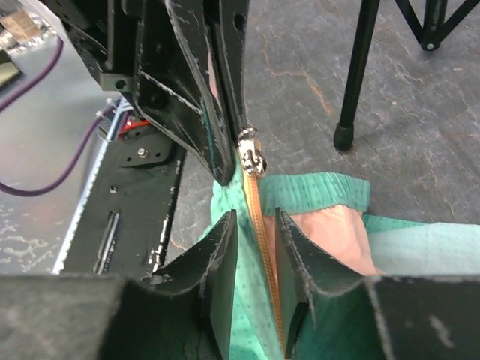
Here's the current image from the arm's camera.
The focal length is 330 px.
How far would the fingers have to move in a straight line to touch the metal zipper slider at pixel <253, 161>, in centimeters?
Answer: 2.6
